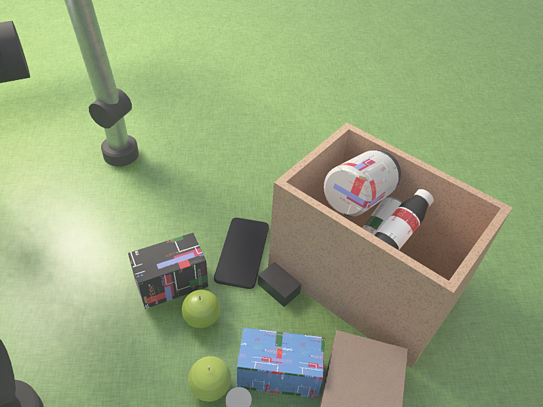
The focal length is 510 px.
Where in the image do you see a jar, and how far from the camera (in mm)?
(362, 182), 748 mm

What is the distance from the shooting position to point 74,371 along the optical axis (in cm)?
78.8

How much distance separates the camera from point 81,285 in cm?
89.3

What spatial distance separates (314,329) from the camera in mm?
856

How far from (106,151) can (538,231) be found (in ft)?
2.977

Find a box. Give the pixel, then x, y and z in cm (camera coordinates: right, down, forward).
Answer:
(169, 270), at (-16.6, 10.9, 83.0)

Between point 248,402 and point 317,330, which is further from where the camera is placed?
point 317,330

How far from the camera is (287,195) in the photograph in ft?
2.541

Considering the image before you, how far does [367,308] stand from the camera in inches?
31.59

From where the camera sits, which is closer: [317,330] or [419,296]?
[419,296]

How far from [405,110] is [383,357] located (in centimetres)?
72.4

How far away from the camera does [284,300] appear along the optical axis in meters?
0.868

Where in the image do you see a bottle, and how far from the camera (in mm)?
(405, 220), 775 mm

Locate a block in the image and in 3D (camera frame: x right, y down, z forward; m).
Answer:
(279, 284), at (0.013, 0.140, 0.879)

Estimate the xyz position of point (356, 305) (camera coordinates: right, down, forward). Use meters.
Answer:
(0.137, 0.164, 0.818)

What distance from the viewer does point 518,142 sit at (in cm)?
122.2

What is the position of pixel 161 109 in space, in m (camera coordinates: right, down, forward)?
(-0.270, -0.230, 1.245)

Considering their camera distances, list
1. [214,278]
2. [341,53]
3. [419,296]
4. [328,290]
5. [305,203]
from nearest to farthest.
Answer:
1. [419,296]
2. [305,203]
3. [328,290]
4. [214,278]
5. [341,53]

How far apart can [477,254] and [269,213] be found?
0.439 metres

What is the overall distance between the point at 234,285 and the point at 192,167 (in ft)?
1.065

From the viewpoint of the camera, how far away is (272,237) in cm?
87.0
